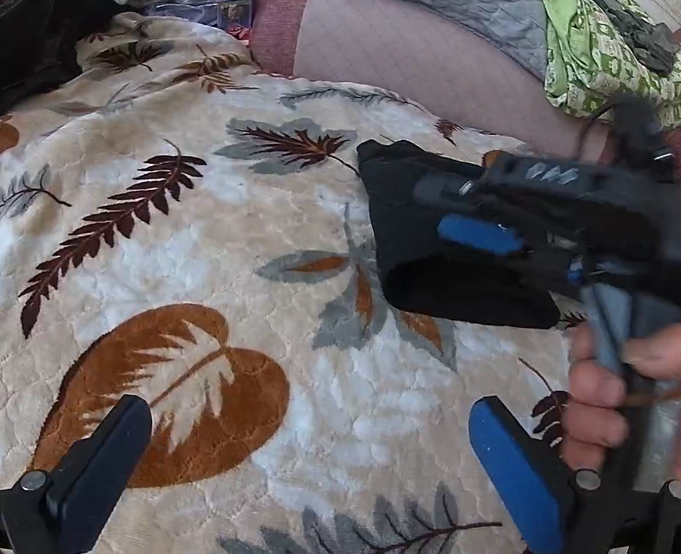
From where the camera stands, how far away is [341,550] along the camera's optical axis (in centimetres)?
15.8

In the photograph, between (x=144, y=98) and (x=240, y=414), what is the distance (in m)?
0.364

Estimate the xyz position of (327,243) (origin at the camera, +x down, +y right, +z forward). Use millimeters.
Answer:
(-27, -11, 305)

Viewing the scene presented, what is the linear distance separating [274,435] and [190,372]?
0.200 feet

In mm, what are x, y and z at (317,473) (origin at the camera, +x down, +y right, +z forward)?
(106, -11, 183)

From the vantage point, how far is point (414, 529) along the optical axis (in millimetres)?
172

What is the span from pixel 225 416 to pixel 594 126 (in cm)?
77.4

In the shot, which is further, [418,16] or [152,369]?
[418,16]

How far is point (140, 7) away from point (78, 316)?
647 millimetres

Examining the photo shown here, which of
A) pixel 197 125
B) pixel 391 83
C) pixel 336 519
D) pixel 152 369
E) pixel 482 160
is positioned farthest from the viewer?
pixel 391 83

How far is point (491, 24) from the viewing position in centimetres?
49.4

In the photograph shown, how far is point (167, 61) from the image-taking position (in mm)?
469

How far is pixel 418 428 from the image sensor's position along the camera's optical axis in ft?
0.708

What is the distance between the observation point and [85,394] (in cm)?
16.8

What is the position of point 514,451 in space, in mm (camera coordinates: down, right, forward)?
(45, 46, 84)

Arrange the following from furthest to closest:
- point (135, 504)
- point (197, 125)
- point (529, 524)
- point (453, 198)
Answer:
point (197, 125) → point (453, 198) → point (135, 504) → point (529, 524)

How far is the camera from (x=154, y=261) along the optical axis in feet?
0.812

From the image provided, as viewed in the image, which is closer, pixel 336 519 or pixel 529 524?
pixel 529 524

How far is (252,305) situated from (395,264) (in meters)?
0.100

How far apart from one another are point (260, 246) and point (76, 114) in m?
0.315

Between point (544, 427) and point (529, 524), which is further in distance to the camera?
point (544, 427)

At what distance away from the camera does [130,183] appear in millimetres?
290

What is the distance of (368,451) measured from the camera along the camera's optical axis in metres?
0.199
